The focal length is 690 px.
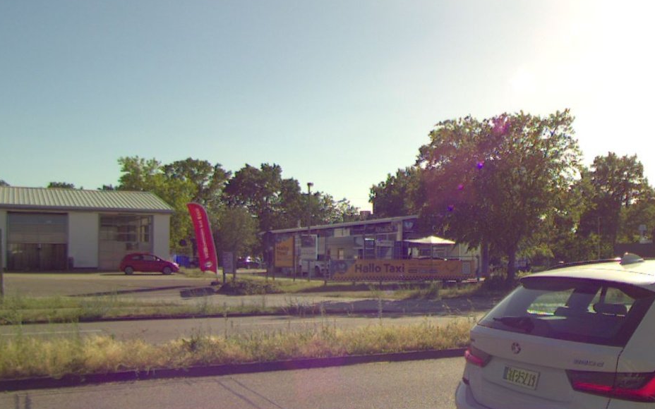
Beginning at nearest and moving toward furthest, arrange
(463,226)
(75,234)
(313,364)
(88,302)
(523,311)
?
(523,311) < (313,364) < (88,302) < (463,226) < (75,234)

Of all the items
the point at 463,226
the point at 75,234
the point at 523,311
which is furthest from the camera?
the point at 75,234

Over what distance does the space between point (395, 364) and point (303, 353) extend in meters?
1.21

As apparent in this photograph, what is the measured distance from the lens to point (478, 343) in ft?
13.2

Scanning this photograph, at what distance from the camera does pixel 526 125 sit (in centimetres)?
3050

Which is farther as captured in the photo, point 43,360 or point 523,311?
point 43,360

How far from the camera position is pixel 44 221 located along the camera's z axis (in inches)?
2134

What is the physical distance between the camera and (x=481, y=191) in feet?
109

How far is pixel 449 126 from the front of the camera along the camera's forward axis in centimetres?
3221

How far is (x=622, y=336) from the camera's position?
3102 mm

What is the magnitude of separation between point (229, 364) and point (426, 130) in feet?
91.0

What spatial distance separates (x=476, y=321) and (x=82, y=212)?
178 ft

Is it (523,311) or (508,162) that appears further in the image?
(508,162)

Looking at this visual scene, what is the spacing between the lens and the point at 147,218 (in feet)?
187

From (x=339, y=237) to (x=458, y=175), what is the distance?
17.8 m

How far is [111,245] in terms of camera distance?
55.8 meters

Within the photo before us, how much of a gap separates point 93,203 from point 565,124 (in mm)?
36587

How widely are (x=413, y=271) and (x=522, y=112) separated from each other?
383 inches

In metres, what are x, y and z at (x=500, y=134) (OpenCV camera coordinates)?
(8.03, -3.16, 31.70)

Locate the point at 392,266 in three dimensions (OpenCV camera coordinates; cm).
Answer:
(340, 301, 3529)

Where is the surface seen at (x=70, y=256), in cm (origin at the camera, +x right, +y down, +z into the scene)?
(-1879, 379, 5432)

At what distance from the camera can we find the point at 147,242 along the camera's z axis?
56850 millimetres

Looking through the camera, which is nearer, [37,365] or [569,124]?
[37,365]
